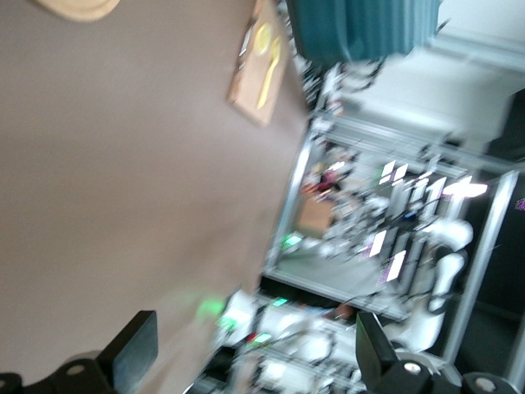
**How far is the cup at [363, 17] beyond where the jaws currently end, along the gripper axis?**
Estimated 0.014 metres.

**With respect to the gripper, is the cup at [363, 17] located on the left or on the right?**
Looks like right.

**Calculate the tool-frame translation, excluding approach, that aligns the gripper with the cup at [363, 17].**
Go 0.052 metres right and 0.147 metres up.

